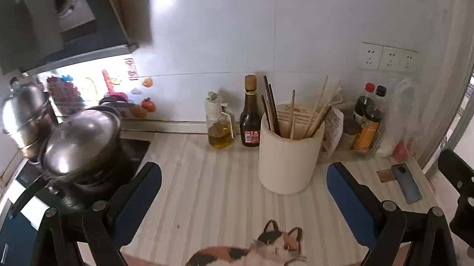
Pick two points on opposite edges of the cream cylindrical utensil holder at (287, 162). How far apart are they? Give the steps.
Real size ≈ 14.1 cm
Edges: (258, 153), (317, 160)
Size in the image = √((317 − 258)² + (160 − 153)²) = 59 px
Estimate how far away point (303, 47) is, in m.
0.523
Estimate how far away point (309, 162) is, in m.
0.433
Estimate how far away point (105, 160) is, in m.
0.432
